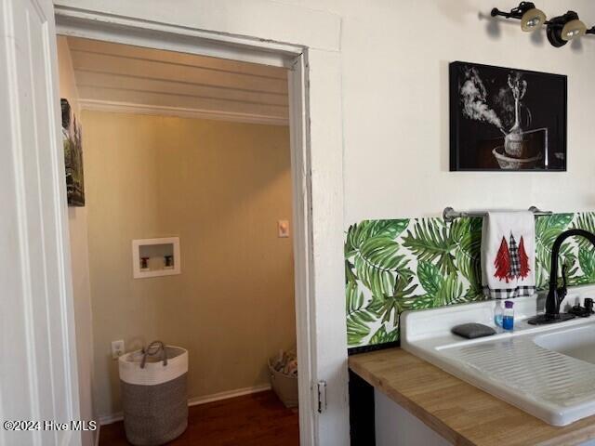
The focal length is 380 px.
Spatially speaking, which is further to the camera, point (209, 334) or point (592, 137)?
point (209, 334)

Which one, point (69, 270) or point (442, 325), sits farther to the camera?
point (442, 325)

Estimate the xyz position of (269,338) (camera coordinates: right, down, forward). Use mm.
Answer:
(-208, 850, 2773)

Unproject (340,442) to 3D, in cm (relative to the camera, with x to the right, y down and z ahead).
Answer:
(13, 67, 115)

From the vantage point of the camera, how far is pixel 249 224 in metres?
2.67

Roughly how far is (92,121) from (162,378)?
5.12 feet

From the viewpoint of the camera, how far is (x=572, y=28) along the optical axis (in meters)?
1.30

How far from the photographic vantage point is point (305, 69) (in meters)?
1.09

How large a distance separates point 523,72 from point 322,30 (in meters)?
0.78

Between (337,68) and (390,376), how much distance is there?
0.88 m

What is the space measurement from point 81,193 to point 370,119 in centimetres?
144

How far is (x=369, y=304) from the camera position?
3.87 feet

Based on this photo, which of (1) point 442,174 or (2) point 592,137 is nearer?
(1) point 442,174

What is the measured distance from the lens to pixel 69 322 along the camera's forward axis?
806mm

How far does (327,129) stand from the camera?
110cm

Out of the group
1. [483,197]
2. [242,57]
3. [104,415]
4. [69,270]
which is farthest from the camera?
[104,415]

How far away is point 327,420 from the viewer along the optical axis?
1.13 metres

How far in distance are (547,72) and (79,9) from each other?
5.01 feet

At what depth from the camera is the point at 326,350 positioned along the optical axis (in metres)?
1.12

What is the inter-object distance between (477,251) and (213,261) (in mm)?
1755

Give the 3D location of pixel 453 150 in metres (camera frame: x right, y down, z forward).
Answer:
(0.52, -0.24, 1.25)

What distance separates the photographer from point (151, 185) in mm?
2414

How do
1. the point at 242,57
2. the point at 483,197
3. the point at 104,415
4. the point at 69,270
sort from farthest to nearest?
the point at 104,415 > the point at 483,197 > the point at 242,57 > the point at 69,270
